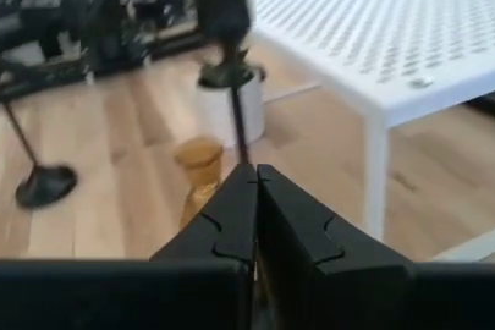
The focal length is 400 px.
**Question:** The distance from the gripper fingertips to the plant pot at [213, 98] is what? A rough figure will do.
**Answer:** 13 in in a straight line.

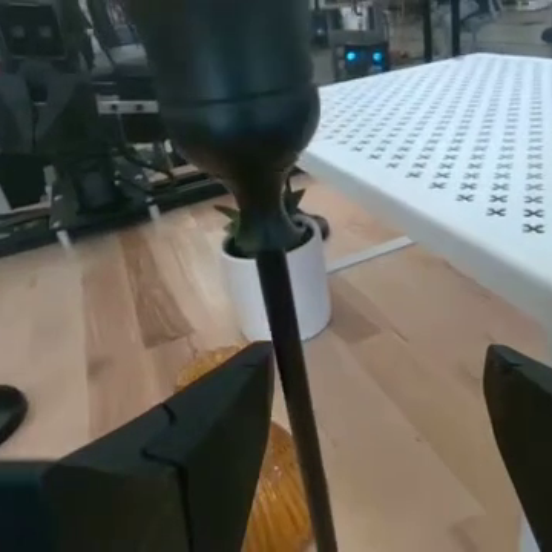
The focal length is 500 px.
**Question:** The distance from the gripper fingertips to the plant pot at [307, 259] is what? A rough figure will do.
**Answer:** 9 in in a straight line.

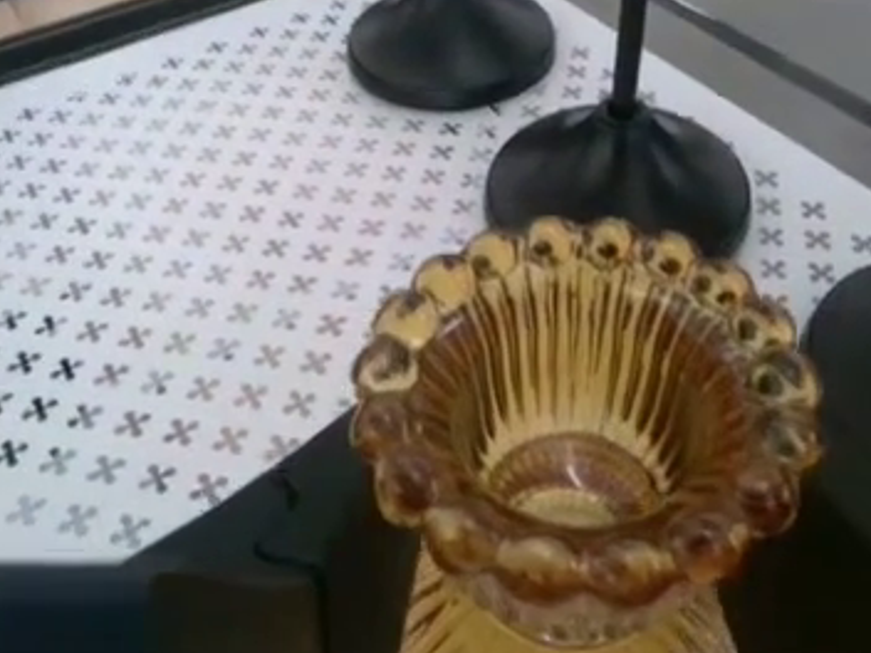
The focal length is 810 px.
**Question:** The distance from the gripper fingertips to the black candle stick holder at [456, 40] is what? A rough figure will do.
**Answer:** 7 in in a straight line.

